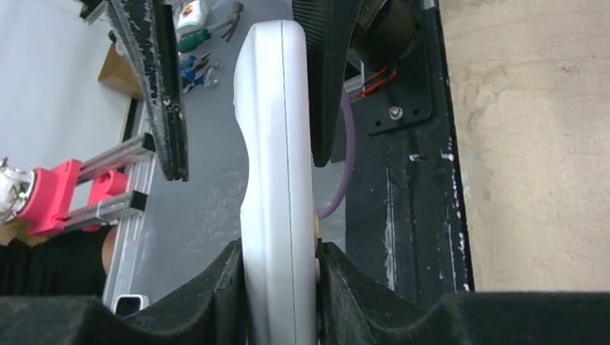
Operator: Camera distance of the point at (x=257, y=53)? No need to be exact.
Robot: 10 cm
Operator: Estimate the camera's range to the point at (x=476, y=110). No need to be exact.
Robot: 36 cm
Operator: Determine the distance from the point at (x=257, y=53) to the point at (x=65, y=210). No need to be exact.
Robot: 85 cm
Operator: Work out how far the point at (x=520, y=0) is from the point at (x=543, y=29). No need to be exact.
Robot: 4 cm
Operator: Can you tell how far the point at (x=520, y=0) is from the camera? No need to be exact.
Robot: 36 cm
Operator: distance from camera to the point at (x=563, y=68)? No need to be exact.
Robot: 32 cm
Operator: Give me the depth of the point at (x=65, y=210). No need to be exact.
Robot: 80 cm
